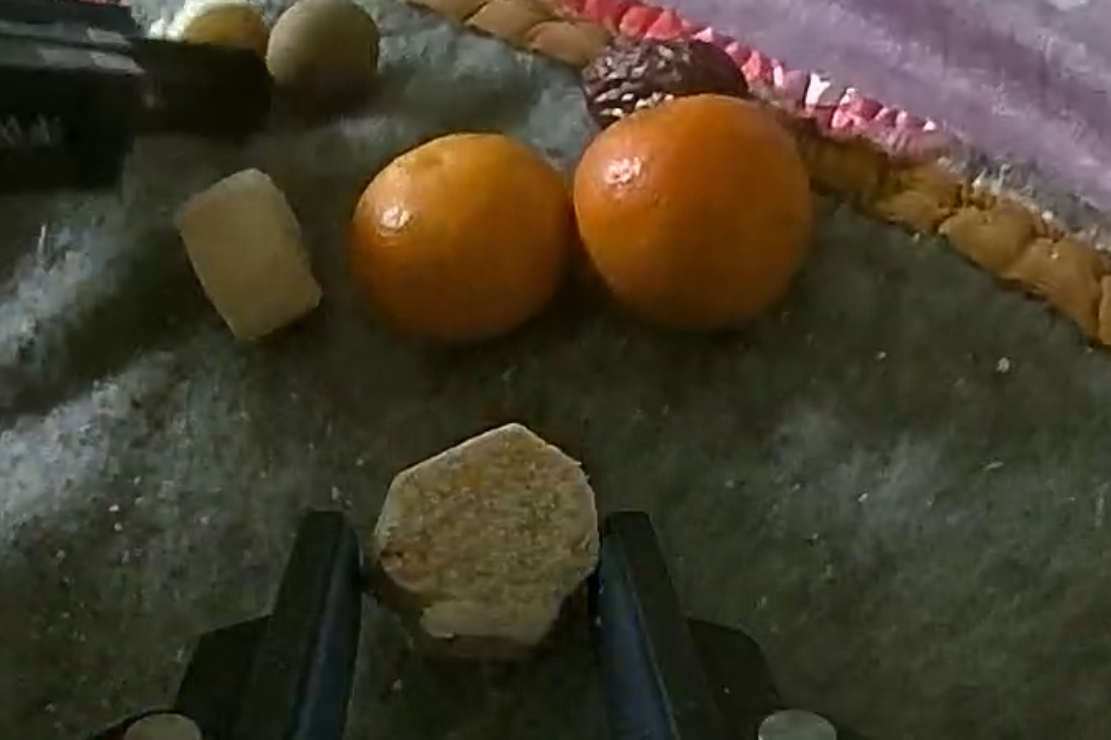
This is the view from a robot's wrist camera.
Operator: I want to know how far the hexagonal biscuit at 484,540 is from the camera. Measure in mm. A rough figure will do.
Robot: Around 112 mm
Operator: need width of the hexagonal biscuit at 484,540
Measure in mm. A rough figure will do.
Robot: Around 25 mm
